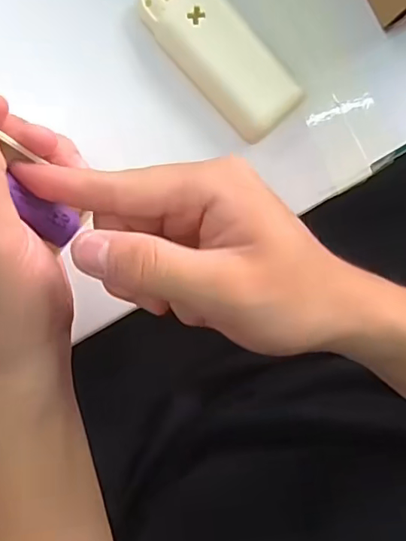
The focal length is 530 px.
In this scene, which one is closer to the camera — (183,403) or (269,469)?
(269,469)

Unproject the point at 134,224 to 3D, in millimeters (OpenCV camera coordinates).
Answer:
(-29, -20, 225)

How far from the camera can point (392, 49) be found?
313 millimetres

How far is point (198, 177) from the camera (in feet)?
0.67

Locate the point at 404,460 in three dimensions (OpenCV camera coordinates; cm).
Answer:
(11.8, 11.1, 30.6)

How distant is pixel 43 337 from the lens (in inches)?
8.79

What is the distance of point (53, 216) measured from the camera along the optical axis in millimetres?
232

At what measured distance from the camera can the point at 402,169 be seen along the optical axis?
481 mm

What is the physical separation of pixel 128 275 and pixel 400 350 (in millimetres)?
128

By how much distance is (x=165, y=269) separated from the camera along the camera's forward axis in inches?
7.52

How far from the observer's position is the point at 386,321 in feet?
0.75

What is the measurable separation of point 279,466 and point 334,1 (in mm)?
298

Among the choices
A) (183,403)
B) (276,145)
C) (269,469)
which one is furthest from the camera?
(183,403)

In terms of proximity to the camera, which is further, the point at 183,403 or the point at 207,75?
the point at 183,403

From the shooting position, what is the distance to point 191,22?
290 mm

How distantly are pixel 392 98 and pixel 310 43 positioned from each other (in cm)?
6.0

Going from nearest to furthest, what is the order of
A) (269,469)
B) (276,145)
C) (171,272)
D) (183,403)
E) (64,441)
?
1. (171,272)
2. (64,441)
3. (276,145)
4. (269,469)
5. (183,403)

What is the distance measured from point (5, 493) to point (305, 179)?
0.773 feet

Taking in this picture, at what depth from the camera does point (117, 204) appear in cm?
20.8

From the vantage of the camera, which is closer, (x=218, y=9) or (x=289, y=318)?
(x=289, y=318)

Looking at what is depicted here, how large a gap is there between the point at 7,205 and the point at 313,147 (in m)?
0.19

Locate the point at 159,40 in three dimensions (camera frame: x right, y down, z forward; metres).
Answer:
(-0.024, -0.131, 0.299)
